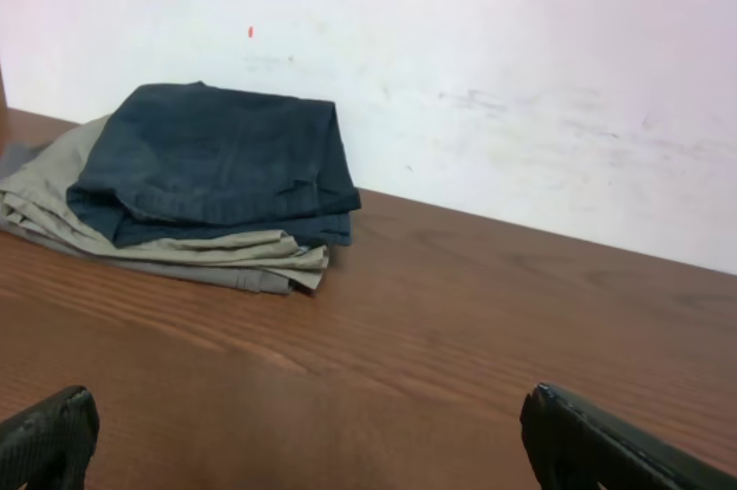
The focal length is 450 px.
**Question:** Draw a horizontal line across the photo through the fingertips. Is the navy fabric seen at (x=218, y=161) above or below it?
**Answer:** Above.

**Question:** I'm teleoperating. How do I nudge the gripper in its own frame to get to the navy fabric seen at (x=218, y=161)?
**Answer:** Left: 90 mm, down: 41 mm, forward: 354 mm.

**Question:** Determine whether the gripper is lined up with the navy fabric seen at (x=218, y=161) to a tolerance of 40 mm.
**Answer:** No.

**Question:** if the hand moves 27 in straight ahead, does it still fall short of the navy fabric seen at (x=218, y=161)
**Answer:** No.

